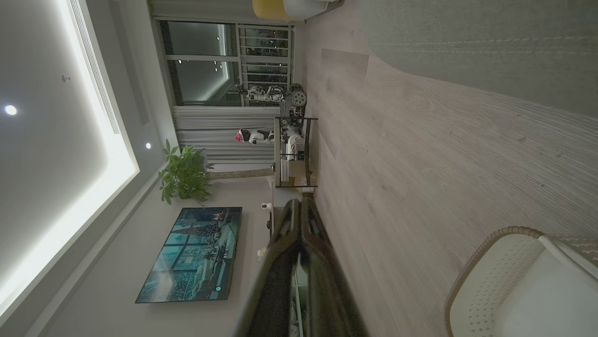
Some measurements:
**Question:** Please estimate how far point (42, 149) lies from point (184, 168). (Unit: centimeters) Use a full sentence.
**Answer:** Point (42, 149) and point (184, 168) sit about 140.1 centimeters from each other.

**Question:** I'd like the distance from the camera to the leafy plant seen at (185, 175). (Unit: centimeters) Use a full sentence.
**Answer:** The z-distance from the camera to the leafy plant seen at (185, 175) is 319.7 centimeters.

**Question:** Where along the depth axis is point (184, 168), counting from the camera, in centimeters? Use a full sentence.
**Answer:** Relative to the camera, point (184, 168) sits at a depth of 319.5 centimeters.

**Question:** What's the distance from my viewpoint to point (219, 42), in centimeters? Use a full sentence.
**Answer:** Point (219, 42) sits 349.4 centimeters from the camera.

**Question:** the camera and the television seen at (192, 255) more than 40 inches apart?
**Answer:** Yes

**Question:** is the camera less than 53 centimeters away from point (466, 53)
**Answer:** Yes

